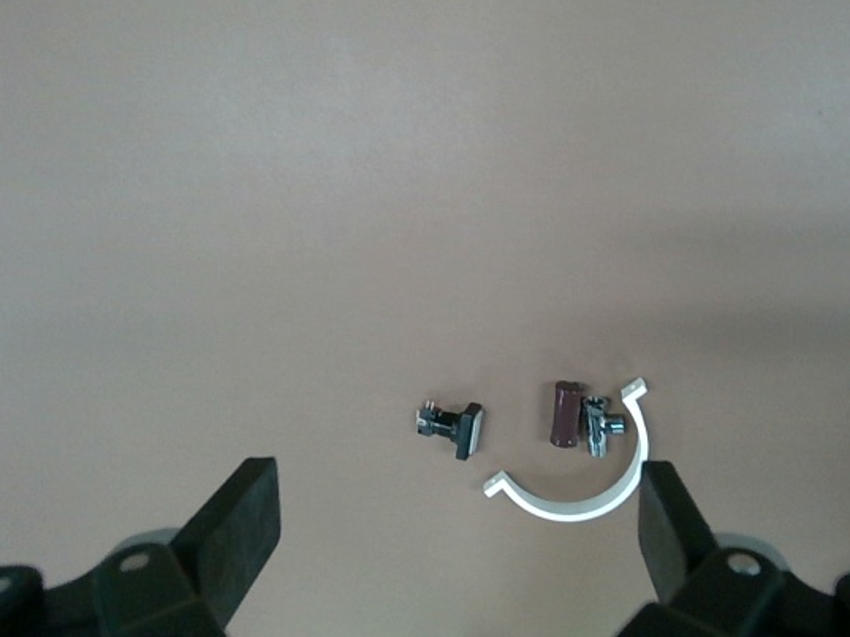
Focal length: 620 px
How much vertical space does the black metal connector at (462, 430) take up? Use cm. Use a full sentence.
As it sits, the black metal connector at (462, 430) is 3.0 cm tall.

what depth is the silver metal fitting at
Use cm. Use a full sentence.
From the lens, the silver metal fitting is about 61.3 cm away.

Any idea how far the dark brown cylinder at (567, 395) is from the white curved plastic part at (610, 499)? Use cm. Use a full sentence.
As the crow flies, the dark brown cylinder at (567, 395) to the white curved plastic part at (610, 499) is 12.2 cm.

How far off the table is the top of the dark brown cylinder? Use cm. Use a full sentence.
Measured up from the table, the highest point of the dark brown cylinder is at 2.5 cm.

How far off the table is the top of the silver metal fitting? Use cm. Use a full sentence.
Measured up from the table, the highest point of the silver metal fitting is at 1.8 cm.

